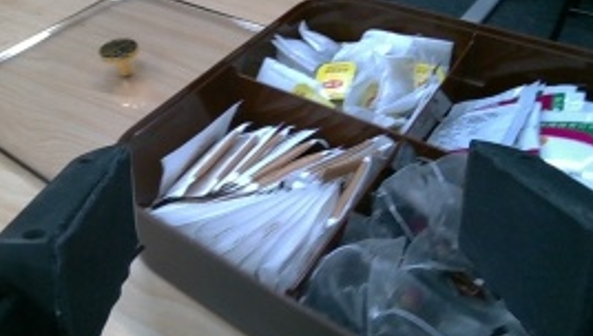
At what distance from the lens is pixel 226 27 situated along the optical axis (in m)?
0.467

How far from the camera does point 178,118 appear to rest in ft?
0.928

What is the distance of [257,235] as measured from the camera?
23.1 centimetres

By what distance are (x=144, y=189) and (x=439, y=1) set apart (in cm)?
179.6

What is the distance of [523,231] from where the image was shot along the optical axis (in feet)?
0.275

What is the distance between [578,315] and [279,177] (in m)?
0.198

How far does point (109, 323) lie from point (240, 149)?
120 millimetres

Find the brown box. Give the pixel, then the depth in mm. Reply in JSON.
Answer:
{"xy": [231, 286], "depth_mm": 214}

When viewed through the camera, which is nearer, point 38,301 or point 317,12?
point 38,301

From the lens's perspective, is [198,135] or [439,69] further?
[439,69]

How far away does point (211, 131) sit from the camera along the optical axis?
287mm

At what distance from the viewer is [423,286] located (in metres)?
0.215

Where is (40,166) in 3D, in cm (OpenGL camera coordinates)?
(-18.3, 0.1, -33.1)

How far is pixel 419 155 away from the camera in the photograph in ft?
0.903

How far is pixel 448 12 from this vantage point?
5.802 ft

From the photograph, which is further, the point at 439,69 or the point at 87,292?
the point at 439,69

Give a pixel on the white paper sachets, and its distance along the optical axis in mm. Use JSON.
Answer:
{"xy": [275, 193], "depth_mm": 249}

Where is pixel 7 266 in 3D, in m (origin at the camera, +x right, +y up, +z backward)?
(-0.039, -0.013, -0.062)

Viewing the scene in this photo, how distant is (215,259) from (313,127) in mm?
124
